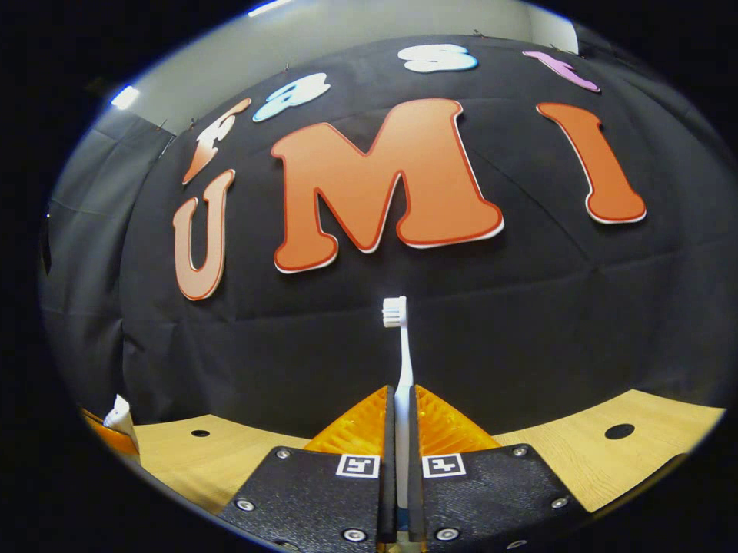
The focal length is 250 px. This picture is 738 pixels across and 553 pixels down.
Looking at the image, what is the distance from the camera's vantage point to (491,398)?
32.7cm

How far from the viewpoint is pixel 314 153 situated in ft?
1.340

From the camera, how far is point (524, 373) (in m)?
0.313

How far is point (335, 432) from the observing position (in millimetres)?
79

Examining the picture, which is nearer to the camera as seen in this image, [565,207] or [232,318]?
[565,207]

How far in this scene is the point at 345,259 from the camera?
0.394m

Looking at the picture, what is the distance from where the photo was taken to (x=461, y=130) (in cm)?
34.0

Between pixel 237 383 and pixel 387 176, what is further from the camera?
pixel 237 383

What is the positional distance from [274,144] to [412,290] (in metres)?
0.463

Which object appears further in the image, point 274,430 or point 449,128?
point 274,430

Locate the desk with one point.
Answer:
(642, 453)

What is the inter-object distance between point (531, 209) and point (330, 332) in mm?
404

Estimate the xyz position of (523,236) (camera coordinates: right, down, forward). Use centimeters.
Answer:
(23.4, -7.1, 31.7)

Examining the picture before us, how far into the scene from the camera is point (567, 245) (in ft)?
0.967

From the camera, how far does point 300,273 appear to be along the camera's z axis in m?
0.417

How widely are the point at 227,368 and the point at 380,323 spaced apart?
408 millimetres

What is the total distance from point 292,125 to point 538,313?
0.646 meters

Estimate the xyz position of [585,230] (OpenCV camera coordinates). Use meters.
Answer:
(0.353, -0.093, 0.283)

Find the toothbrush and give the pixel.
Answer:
[401,346]
